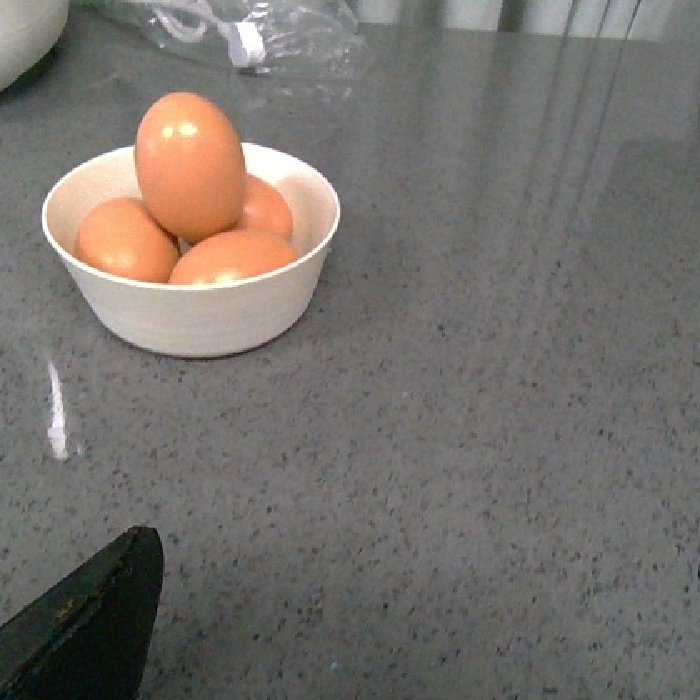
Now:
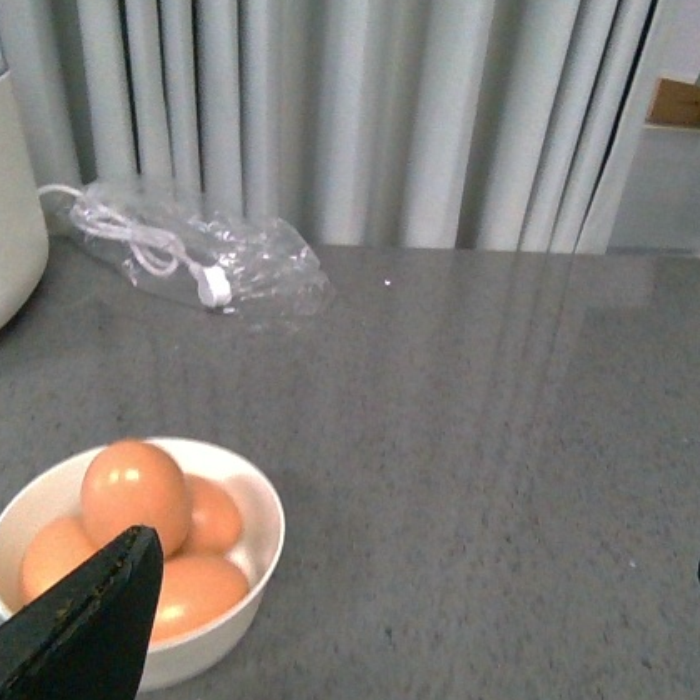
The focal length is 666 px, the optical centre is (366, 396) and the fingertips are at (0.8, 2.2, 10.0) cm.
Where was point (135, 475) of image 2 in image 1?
[191, 130]
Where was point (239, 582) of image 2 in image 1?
[293, 251]
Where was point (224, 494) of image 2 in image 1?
[276, 194]
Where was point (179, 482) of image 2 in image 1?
[237, 148]
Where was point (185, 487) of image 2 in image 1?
[241, 158]
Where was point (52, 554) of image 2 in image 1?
[108, 222]
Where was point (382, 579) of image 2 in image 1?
[433, 288]
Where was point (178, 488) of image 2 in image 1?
[236, 153]
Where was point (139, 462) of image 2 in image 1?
[194, 115]
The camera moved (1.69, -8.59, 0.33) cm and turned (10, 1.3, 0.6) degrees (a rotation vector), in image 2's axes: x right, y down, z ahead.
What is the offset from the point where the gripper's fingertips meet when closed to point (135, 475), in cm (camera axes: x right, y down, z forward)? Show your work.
Match in image 1: (191, 130)
Lens distortion: small
Without the rotation = (191, 130) rotated by (-10, -1.3, -0.6) degrees = (182, 258)
Disparity in y = 258 − 475 = -217 px
Pixels from centre = 258 − 396 = -138 px
Depth = (focal length × move down − pixels from centre × move ahead) / disparity = (666 × (-8.59) − (-138) × 0.33) / (-217) = (-5720.94 − (-45.54)) / (-217) = -5675.4 / (-217) = 26.2 cm
Right of the camera = (x − centre x) × depth / focal length = (135 − 366) × 26.2 / 666 = -9.1 cm
Down from the camera = (y − centre y) × depth / focal length = (475 − 396) × 26.2 / 666 = 3.1 cm
From the fingertips = (right, down, depth) − fingertips = (-9.1, 3.1, 26.2) − (0.8, 2.2, 10.0) = (-9.9, 0.9, 16.2) cm
If I closed now, would that point be between the fingertips? no
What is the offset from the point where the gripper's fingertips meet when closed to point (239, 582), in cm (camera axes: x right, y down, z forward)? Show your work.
Match in image 1: (293, 251)
Lens distortion: small
Without the rotation = (293, 251) rotated by (-10, -1.3, -0.6) degrees = (279, 370)
Disparity in y = 370 − 582 = -212 px
Pixels from centre = 370 − 396 = -26 px
Depth = (focal length × move down − pixels from centre × move ahead) / disparity = (666 × (-8.59) − (-26) × 0.33) / (-212) = (-5720.94 − (-8.58)) / (-212) = -5712.36 / (-212) = 26.9 cm
Right of the camera = (x − centre x) × depth / focal length = (239 − 366) × 26.9 / 666 = -5.1 cm
Down from the camera = (y − centre y) × depth / focal length = (582 − 396) × 26.9 / 666 = 7.5 cm
From the fingertips = (right, down, depth) − fingertips = (-5.1, 7.5, 26.9) − (0.8, 2.2, 10.0) = (-5.9, 5.3, 16.9) cm
If I closed now, would that point be between the fingertips? no
